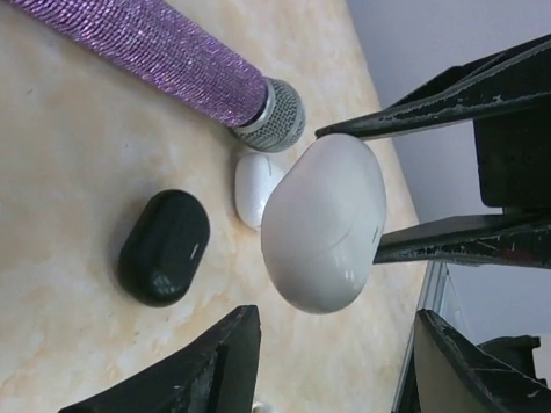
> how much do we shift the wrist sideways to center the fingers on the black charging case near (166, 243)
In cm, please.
left by 8.1 centimeters
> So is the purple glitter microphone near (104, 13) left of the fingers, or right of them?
left
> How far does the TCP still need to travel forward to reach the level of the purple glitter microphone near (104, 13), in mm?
about 142 millimeters
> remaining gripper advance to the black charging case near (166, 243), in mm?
about 80 millimeters
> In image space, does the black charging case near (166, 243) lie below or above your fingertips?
above
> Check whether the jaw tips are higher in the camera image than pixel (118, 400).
yes
